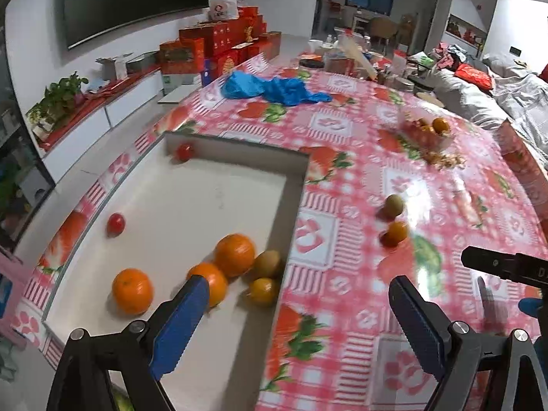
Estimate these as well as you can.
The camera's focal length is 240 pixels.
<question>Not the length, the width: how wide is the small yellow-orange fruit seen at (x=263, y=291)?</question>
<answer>0.024 m</answer>
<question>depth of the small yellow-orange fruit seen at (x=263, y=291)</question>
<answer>0.183 m</answer>
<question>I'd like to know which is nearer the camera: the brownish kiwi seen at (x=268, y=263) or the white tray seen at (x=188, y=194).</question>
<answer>the brownish kiwi</answer>
